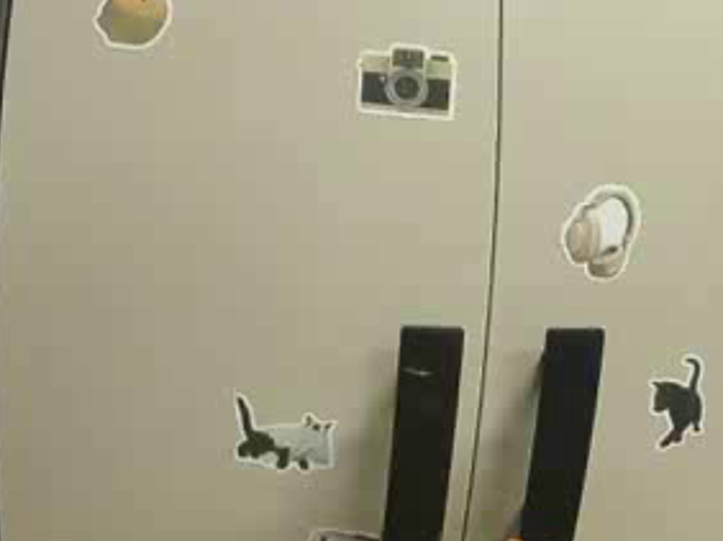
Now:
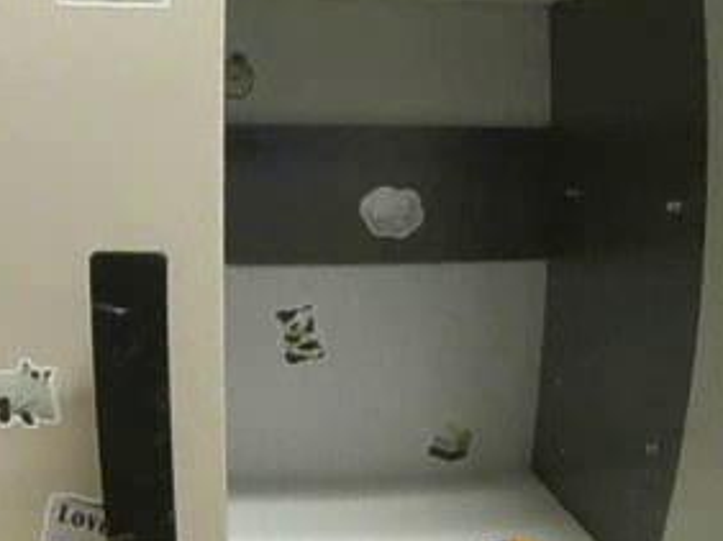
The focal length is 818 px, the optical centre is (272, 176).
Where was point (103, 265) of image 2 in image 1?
[411, 336]
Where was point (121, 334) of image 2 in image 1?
[422, 393]
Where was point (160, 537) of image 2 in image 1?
out of view
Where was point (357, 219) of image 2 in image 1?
hidden
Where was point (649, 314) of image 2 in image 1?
out of view
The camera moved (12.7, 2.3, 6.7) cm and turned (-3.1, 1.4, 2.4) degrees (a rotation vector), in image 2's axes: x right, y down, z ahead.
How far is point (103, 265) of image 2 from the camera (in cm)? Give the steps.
Same point in image 1: (411, 336)
Lens distortion: too large to triangulate
Depth ≈ 31.7 cm
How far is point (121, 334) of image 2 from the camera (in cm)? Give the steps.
Same point in image 1: (422, 393)
Lens distortion: too large to triangulate
Depth ≈ 31.8 cm
